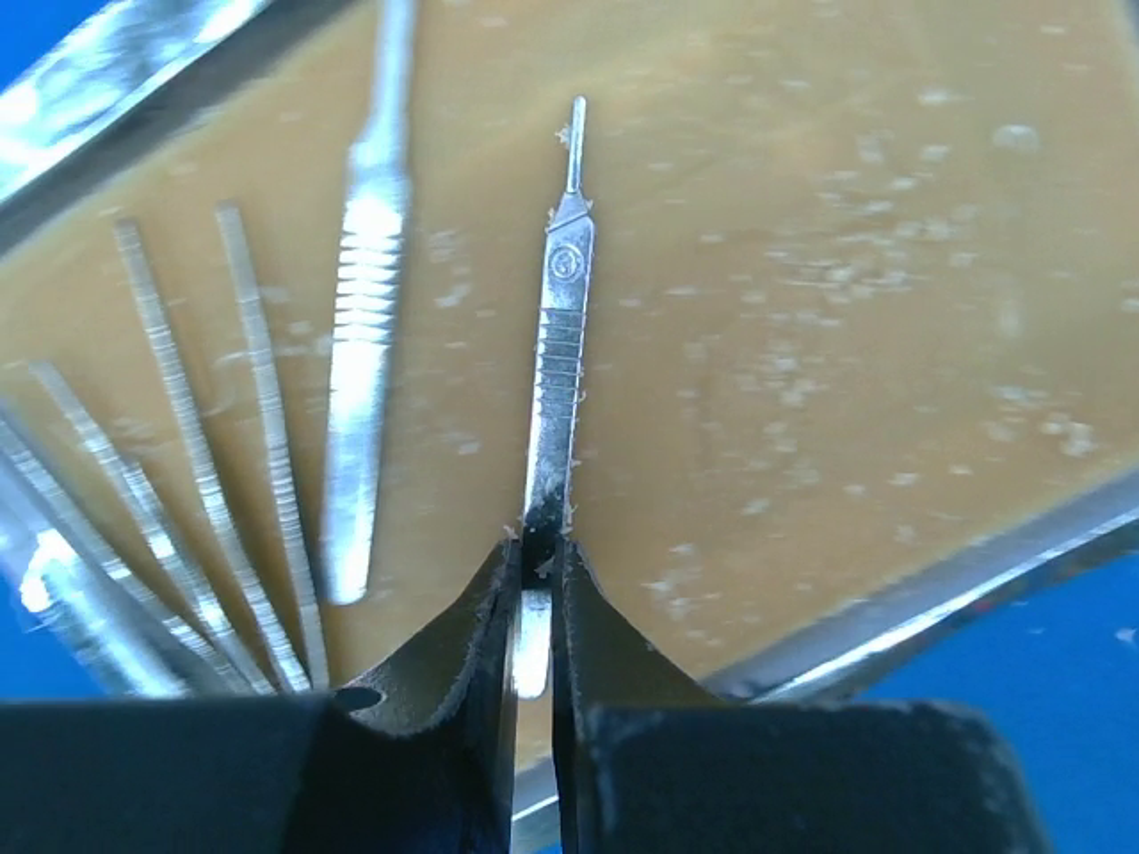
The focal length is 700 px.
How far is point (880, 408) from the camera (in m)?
0.144
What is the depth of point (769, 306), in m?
0.139
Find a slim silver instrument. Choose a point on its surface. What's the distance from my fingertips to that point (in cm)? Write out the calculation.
Where the fingertips would meet: pixel (542, 547), depth ≈ 14.8 cm
Slim silver instrument: pixel (378, 203), depth ≈ 13.4 cm
Forward = object depth − fingertip depth = 13.4 − 14.8 = -1.4 cm
Right of the fingertips ≈ -3.1 cm
Down from the fingertips ≈ -6.9 cm
Total distance = √(forward² + right² + down²) = √((-1.4)² + (-3.1)² + (-6.9)²) = 7.7 cm
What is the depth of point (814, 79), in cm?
12.7
